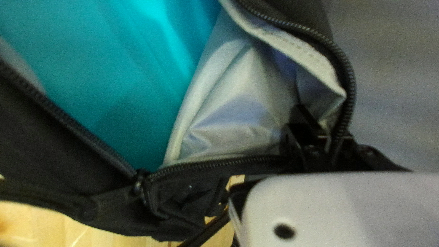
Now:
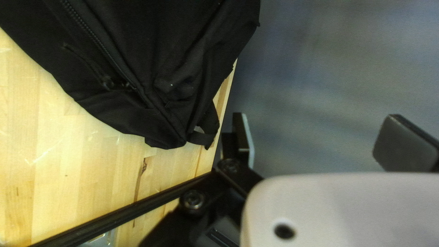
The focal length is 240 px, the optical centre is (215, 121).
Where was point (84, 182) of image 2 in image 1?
out of view
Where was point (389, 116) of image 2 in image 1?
moved
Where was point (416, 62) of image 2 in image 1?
out of view
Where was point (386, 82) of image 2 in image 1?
[432, 93]
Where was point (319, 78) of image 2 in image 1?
hidden
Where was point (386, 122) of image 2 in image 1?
moved
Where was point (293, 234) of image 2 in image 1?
on the gripper
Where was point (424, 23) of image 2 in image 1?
out of view
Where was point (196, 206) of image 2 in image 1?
on the gripper
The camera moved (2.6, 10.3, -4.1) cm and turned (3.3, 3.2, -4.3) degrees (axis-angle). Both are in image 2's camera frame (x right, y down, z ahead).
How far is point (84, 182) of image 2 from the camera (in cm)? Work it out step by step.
Same point in image 1: out of view, so can't triangulate
Depth ≈ 36.1 cm
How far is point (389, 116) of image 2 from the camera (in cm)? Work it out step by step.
Same point in image 1: it moved, so can't triangulate
Depth ≈ 14.1 cm
